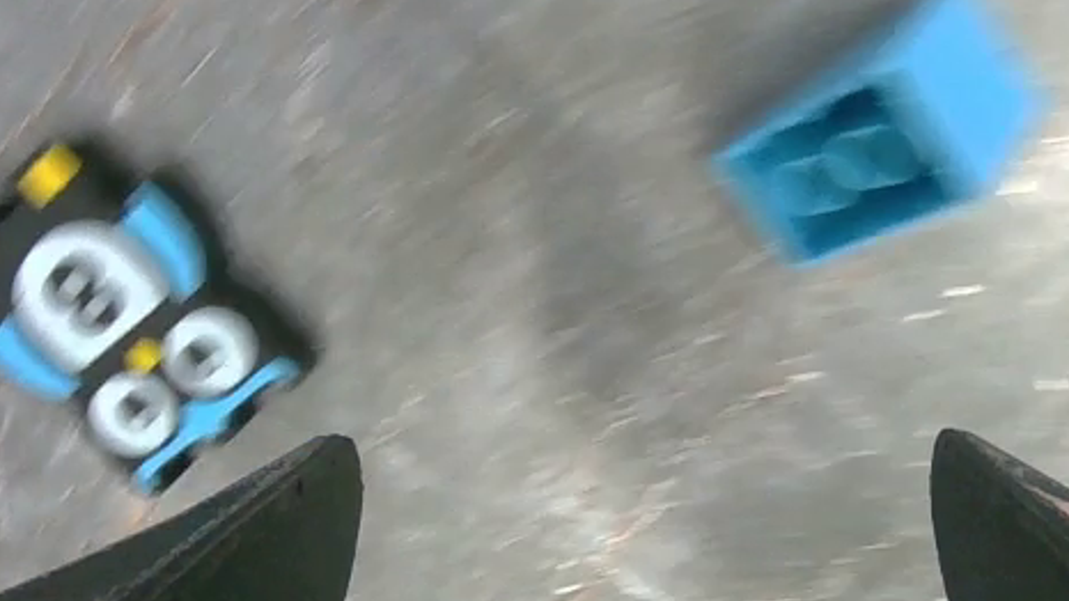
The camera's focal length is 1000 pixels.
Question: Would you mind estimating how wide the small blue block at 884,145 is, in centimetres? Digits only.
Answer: 3.5

